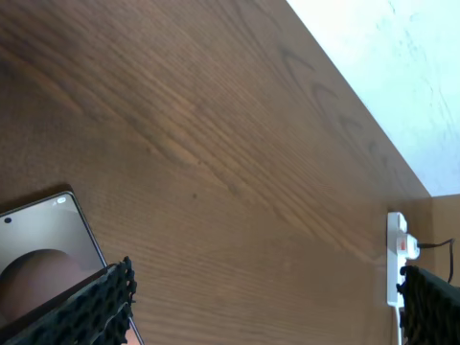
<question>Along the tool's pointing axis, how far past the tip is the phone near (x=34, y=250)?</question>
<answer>approx. 8.4 cm</answer>
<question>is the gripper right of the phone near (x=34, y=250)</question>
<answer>yes</answer>
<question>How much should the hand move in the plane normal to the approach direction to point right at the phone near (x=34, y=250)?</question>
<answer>left 15.4 cm and down 5.9 cm</answer>
